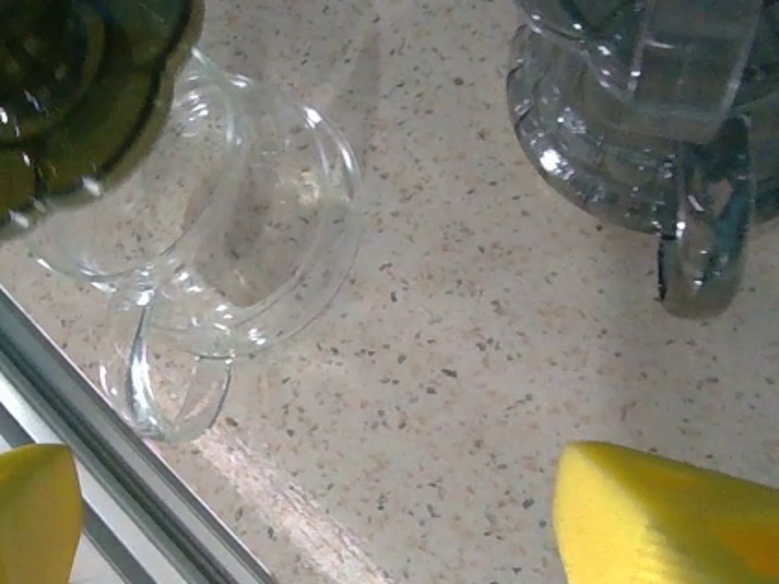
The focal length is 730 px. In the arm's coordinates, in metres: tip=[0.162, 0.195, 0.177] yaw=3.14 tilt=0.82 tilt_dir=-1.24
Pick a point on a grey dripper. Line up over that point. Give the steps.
Grey dripper: at (691, 74)
Going straight down, the gripper lands at: (480, 453)
Offset right in the picture ≈ 0.053 m
Offset up in the picture ≈ 0.053 m
Picture right, in the arm's axes = (cos(yaw), sin(yaw)) = (cos(3.14), sin(3.14)) = (-1.000, 0.002)
Picture up, in the arm's axes = (-sin(yaw), cos(yaw)) = (-0.002, -1.000)
Move = offset right * picture right + offset up * picture up = 0.053 * (-1.000, 0.002) + 0.053 * (-0.002, -1.000) = (-0.053, -0.053) m
Goal = tip + move = (0.162, 0.195) + (-0.053, -0.053) = (0.109, 0.142) m
Distance to move = sqrt((-0.053)^2 + (-0.053)^2) = 0.075 m
Lined up before moving (within 0.02 m)? 0.075 >= 0.02, so no
